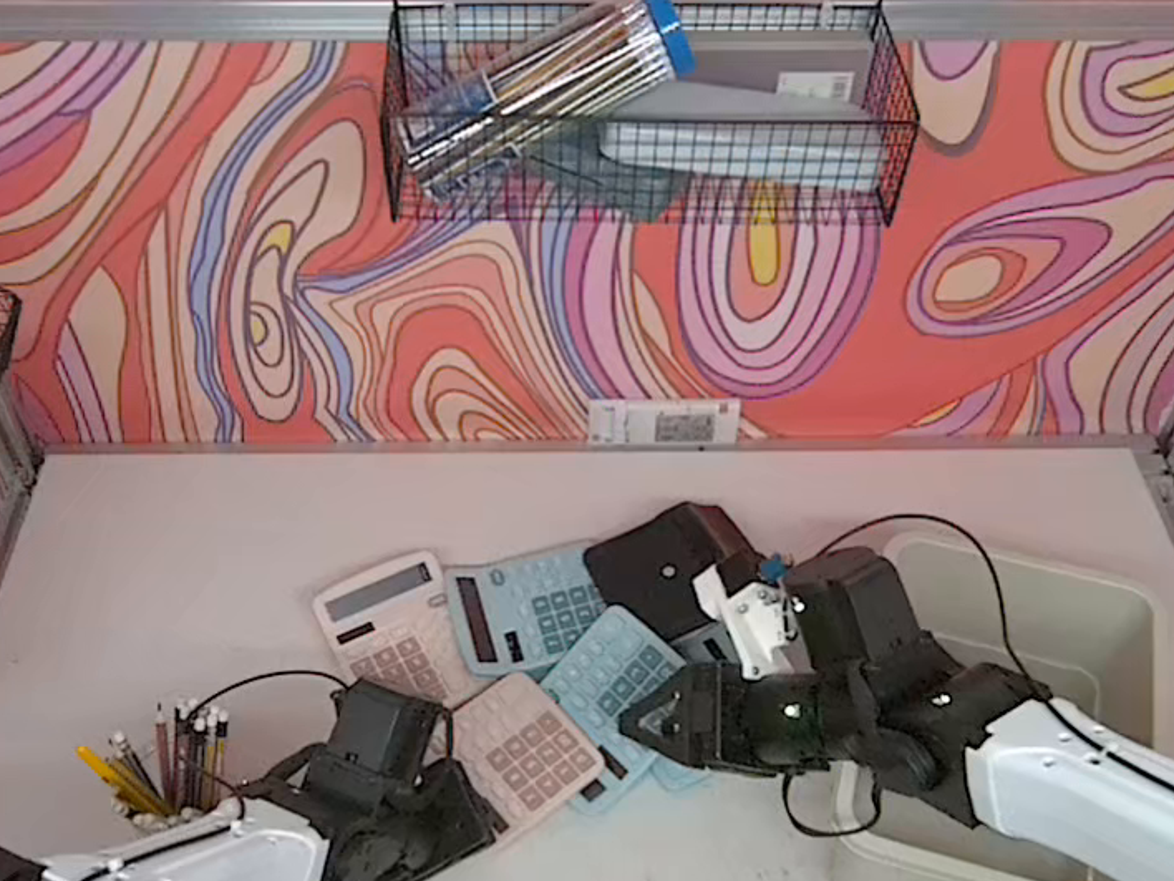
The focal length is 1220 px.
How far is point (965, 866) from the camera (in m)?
0.785
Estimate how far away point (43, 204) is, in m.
1.056
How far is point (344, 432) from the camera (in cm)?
125.2
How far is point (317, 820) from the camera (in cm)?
67.2
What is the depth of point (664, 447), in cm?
125.6
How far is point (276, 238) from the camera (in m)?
1.088
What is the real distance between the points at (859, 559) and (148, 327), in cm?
75.5
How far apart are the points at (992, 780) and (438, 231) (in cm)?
70.0
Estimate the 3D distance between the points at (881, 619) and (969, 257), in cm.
56.5
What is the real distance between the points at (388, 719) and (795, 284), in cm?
62.4
